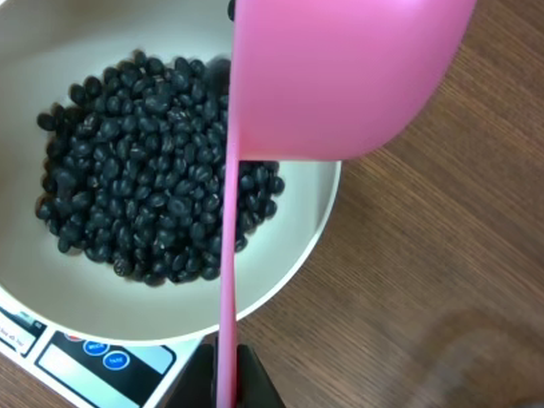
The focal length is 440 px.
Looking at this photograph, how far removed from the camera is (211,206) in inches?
8.67

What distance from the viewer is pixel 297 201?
21.7 centimetres

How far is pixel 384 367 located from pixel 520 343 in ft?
0.305

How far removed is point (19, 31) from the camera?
0.181 meters

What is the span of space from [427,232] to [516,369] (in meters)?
0.107

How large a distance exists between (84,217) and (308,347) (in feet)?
0.527

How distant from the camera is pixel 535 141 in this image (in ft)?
1.026

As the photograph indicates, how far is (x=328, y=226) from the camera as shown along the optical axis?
288 millimetres

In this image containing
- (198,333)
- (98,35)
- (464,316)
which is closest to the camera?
(198,333)

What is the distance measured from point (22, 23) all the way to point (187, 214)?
114mm

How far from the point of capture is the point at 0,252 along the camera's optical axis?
0.176 metres

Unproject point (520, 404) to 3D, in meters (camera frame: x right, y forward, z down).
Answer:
(0.161, 0.298, 0.131)

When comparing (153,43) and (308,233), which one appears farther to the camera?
(153,43)

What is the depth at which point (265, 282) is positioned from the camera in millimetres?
188

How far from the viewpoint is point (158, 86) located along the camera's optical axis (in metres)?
0.224

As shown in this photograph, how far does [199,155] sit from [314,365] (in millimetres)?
157

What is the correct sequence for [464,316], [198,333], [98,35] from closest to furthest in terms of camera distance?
[198,333] → [98,35] → [464,316]

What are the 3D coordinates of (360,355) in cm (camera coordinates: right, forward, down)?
(5.6, 28.6, 9.7)

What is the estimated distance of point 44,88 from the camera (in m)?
0.212

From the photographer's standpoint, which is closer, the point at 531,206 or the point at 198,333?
the point at 198,333

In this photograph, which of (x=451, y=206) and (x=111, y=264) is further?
(x=451, y=206)

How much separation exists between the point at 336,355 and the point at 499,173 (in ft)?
0.537

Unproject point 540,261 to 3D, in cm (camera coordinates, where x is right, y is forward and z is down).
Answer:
(17.8, 30.7, 3.8)
